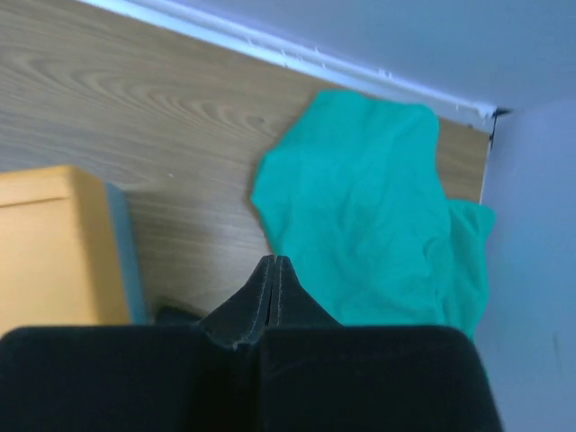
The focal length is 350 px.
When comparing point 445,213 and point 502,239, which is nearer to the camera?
point 445,213

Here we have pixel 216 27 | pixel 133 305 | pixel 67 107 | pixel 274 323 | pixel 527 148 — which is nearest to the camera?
pixel 274 323

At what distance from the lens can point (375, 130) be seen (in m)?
0.312

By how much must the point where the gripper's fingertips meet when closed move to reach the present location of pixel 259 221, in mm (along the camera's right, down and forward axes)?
(-23, -16, 186)

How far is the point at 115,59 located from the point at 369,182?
241 millimetres

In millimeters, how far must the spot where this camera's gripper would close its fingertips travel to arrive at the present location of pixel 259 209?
162

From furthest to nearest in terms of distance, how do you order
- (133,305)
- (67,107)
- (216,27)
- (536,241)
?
(536,241), (216,27), (67,107), (133,305)

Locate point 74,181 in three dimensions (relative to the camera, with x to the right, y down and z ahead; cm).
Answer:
(-10.1, -1.7, 16.3)

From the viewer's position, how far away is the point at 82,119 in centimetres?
29.3

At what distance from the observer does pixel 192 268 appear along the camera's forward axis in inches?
12.50

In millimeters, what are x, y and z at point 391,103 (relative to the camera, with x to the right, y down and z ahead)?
(98, -111, 340)

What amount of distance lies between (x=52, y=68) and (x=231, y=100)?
14.8cm

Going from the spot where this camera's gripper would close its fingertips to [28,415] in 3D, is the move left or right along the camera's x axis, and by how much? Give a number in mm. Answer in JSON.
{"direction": "left", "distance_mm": 16}

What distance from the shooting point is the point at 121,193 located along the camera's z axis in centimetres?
29.5

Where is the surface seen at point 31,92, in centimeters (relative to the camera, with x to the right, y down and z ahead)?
(-21.0, -10.2, 28.3)

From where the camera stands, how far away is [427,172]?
368 millimetres

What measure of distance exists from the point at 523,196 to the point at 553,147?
0.058m

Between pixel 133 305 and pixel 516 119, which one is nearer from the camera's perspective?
pixel 133 305

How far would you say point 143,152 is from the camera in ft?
1.006

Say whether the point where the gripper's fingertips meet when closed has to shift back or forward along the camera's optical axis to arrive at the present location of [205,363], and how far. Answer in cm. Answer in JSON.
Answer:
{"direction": "back", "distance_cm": 10.5}

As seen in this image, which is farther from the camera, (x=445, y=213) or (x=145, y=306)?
(x=445, y=213)

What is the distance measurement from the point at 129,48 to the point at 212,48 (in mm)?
72

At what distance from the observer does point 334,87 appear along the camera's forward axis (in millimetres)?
357

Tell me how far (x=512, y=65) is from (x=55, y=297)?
0.399 meters

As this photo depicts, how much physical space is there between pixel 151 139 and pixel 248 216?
0.109 meters

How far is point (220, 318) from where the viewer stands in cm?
8.4

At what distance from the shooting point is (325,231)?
300mm
